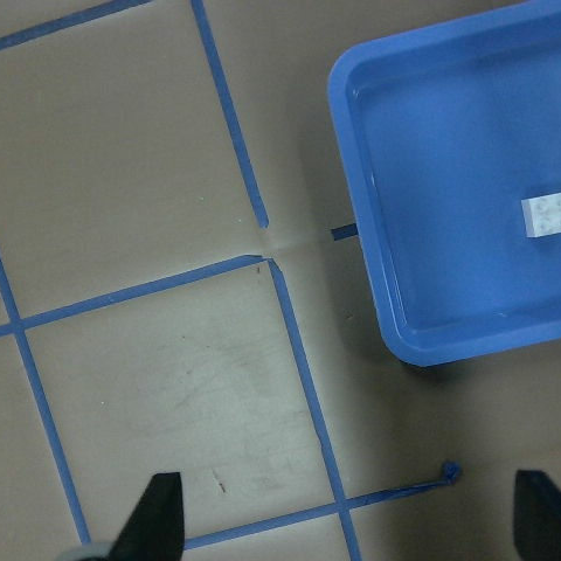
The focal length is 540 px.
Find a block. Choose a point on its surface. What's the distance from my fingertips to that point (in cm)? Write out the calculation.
Where the fingertips would meet: at (351, 477), depth ≈ 16.0 cm
Block: at (548, 216), depth ≈ 44.4 cm
Ahead = object depth − fingertip depth = 44.4 − 16.0 = 28.4 cm
Right of the fingertips ≈ 18.4 cm
Down from the fingertips ≈ -11.2 cm
Straight-line distance = √(ahead² + right² + down²) = √(28.4² + 18.4² + (-11.2)²) = 35.6 cm
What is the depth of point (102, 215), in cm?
47.9
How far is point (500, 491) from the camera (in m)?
0.488
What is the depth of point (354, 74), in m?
0.436
